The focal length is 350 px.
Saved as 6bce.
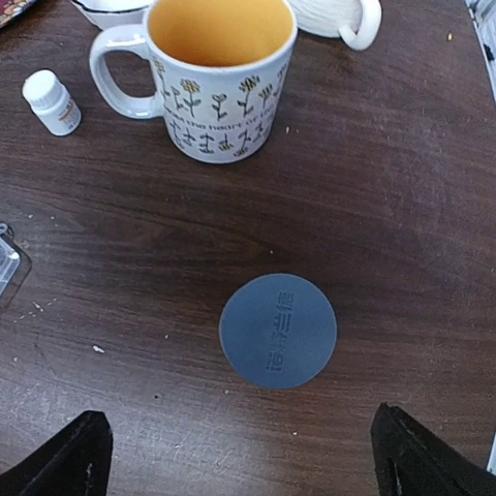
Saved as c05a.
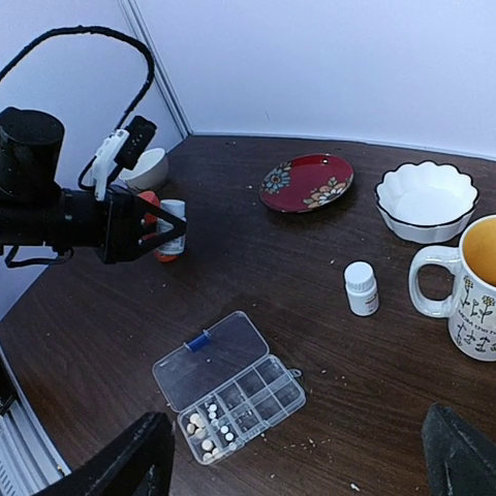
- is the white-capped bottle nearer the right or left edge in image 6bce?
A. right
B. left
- B. left
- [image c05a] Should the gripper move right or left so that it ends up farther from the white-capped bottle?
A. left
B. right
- A. left
